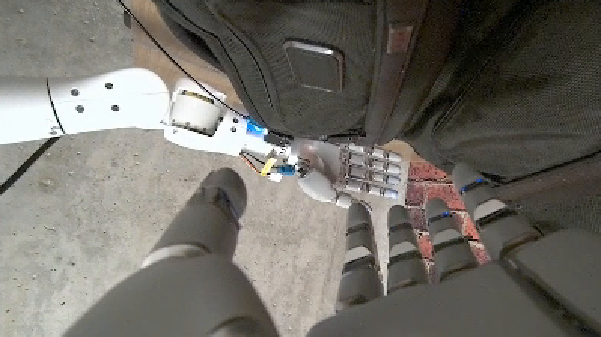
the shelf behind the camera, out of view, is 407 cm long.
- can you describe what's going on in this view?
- a grey robot hand is in the foreground, with its fingers pointing toward a dark fabric bag. a white robot arm with a mechanical hand reaches in from the left, with some wires and colored parts showing at its wrist. there's a speckled grey floor below and a patch with a red brick pattern near the fingers.
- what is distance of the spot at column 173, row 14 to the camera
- 19.3 centimeters
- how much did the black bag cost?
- i can't tell what the bag cost from a photo.
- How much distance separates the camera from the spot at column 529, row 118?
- 18.2 centimeters
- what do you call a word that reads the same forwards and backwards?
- it's called a palindrome, like "level".
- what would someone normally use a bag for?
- it's normally used for carrying and storing belongings.
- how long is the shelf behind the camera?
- 407 cm
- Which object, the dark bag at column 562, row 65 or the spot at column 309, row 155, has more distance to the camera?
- The spot at column 309, row 155
